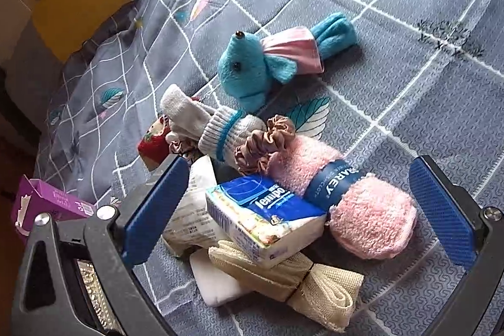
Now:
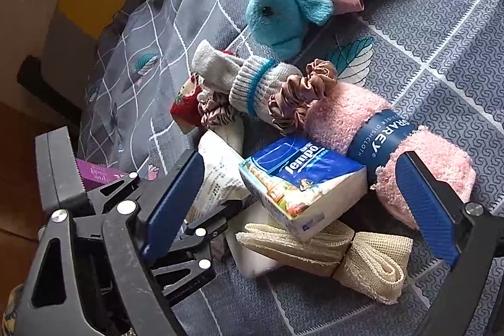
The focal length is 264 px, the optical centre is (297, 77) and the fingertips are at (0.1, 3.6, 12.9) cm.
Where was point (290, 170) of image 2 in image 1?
[260, 205]
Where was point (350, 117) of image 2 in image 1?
[307, 165]
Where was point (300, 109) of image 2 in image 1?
[263, 158]
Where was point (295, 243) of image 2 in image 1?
[259, 269]
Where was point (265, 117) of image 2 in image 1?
[232, 163]
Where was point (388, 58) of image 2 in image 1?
[342, 116]
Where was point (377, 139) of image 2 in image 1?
[330, 184]
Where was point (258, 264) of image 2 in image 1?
[220, 292]
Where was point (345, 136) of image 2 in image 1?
[302, 181]
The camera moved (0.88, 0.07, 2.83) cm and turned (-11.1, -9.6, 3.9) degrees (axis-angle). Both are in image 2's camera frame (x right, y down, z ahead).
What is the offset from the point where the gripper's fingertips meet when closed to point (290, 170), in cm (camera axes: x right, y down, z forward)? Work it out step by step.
In image 1: (260, 205)
Lens distortion: too large to triangulate
Depth by eye: about 14.8 cm
Right of the camera: about -0.4 cm
Down from the camera: about 5.4 cm
From the fingertips = (right, down, depth) - fingertips = (-0.4, 5.4, 14.8) - (0.1, 3.6, 12.9) = (-0.5, 1.8, 1.9) cm
Between the fingers? no
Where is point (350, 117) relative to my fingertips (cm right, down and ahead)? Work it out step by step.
In image 1: (307, 165)
Lens distortion: small
With the camera's turn undone = (307, 165) rotated by (11.1, 9.6, -3.9) degrees = (355, 110)
Disparity in y = 110 - 117 = -7 px, too small to triangulate
Depth by eye: about 15.8 cm
Right of the camera = (x - centre x) * depth / focal length = (350 - 297) * 15.8 / 264 = 3.2 cm
Down from the camera = (y - centre y) * depth / focal length = (117 - 77) * 15.8 / 264 = 2.4 cm
From the fingertips = (right, down, depth) - fingertips = (3.2, 2.4, 15.8) - (0.1, 3.6, 12.9) = (3.1, -1.2, 2.9) cm
Between the fingers? no
